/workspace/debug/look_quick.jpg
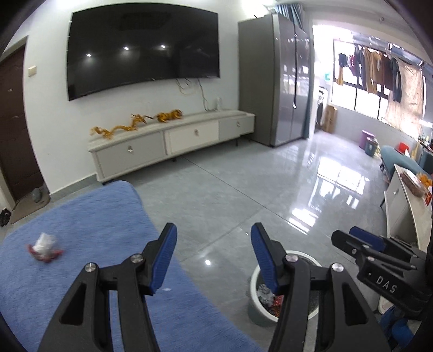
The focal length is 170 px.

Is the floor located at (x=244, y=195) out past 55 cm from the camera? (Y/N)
Y
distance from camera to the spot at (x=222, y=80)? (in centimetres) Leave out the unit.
173.5
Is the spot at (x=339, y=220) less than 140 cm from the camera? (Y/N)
Y
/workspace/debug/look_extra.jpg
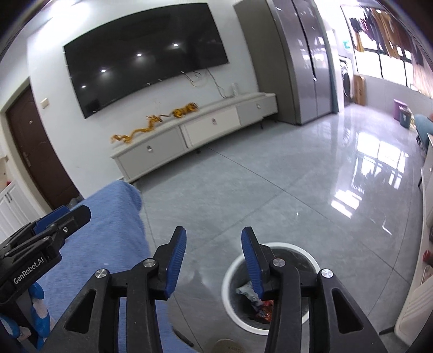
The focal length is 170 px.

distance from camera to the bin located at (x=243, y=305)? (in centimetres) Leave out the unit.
40.7
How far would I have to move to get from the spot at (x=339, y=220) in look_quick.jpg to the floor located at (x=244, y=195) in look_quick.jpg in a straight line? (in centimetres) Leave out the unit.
73.5
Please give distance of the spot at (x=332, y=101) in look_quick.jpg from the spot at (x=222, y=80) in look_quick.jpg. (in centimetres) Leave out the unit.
286.4
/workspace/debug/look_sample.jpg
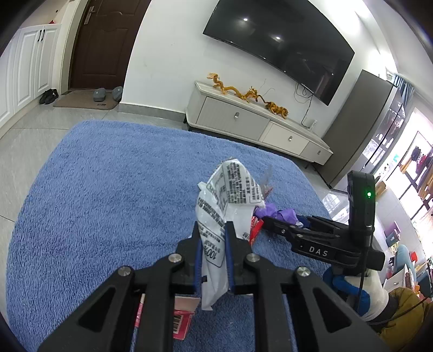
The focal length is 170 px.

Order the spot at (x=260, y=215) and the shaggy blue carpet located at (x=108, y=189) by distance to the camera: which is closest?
shaggy blue carpet located at (x=108, y=189)
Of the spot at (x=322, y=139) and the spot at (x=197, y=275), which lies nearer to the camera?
spot at (x=197, y=275)
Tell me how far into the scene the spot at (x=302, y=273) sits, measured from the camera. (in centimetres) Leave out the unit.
6.4
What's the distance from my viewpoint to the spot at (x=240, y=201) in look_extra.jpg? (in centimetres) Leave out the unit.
97.6
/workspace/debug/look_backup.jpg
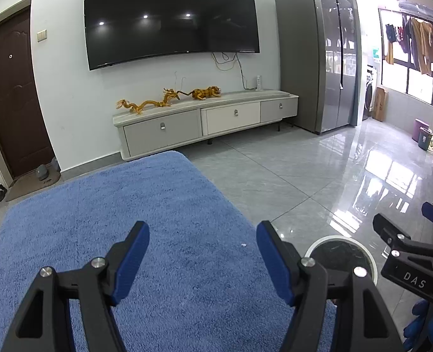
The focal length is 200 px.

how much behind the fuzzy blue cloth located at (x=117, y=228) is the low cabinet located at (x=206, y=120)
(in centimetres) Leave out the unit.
117.4
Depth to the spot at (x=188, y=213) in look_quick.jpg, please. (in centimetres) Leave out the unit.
100.1
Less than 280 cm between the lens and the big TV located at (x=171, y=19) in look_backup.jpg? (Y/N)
Y
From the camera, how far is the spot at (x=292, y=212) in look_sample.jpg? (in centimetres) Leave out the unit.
22.4
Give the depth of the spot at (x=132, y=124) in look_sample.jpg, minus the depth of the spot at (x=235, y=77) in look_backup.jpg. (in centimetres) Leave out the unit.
-142.2
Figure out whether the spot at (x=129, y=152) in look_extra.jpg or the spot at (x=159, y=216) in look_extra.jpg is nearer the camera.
spot at (x=159, y=216) in look_extra.jpg
